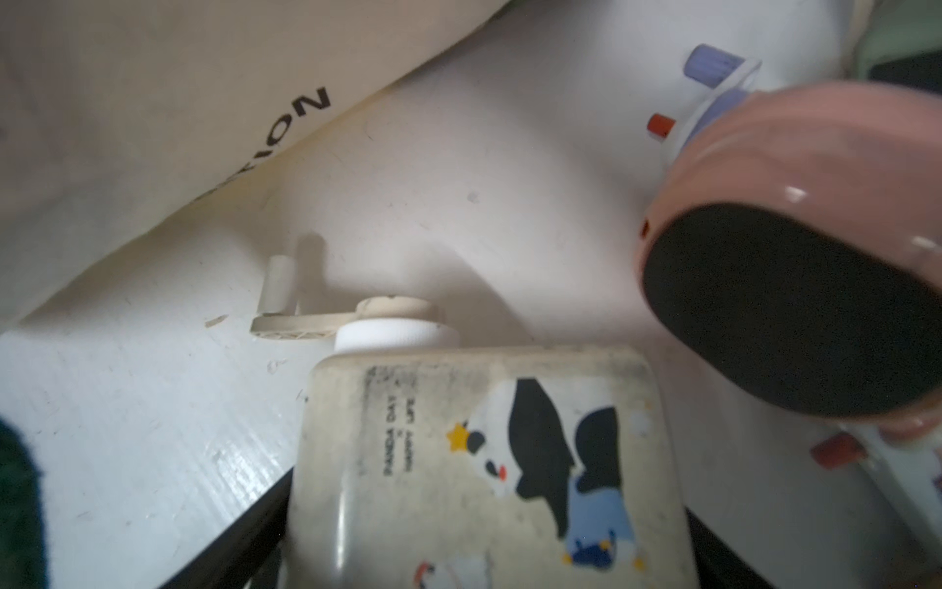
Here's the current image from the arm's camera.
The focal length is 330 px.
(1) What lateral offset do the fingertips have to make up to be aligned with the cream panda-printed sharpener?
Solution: 0.003 m to the right
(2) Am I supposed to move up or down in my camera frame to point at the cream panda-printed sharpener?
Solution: Up
